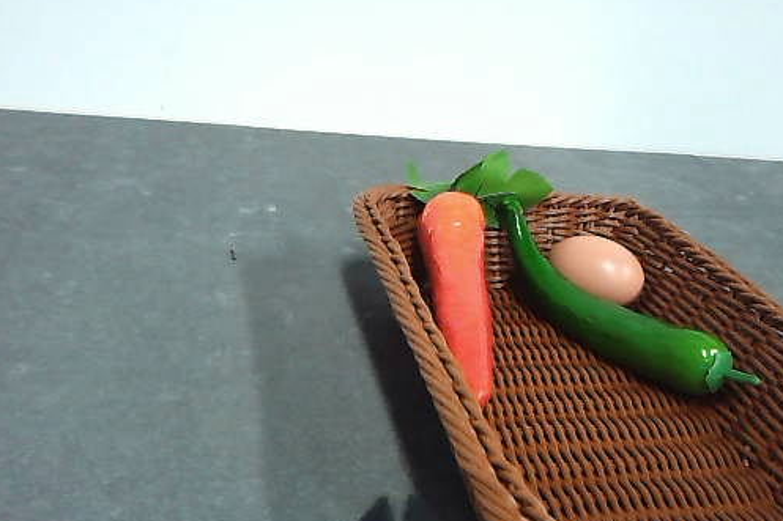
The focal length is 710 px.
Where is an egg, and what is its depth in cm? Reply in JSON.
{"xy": [596, 263], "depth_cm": 41.8}
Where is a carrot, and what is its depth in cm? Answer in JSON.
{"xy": [452, 224], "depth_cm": 39.3}
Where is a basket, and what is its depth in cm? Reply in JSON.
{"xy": [634, 501], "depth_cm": 30.1}
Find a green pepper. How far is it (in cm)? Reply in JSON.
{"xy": [682, 359], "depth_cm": 35.0}
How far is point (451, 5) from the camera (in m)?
0.675
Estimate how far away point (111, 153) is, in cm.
58.9
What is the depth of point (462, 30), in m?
0.691
